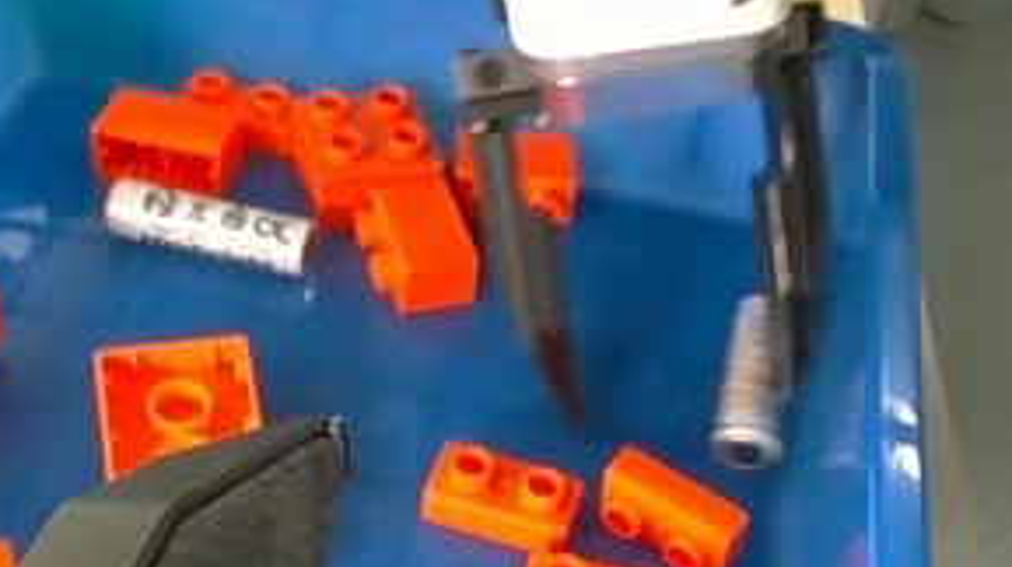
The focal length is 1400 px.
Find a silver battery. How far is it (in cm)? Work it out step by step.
Pixel: (201, 225)
Edge pixels: (106, 203), (311, 250)
Size in pixels = √((311 − 106)² + (250 − 203)²) = 210 px
True size ≈ 4.8 cm
Depth = focal length × true size ÷ size in pixels = 1400 × 4.8 ÷ 210 = 32.0 cm
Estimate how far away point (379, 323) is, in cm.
32.5
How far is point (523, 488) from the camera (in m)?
0.287
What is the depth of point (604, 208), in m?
0.369
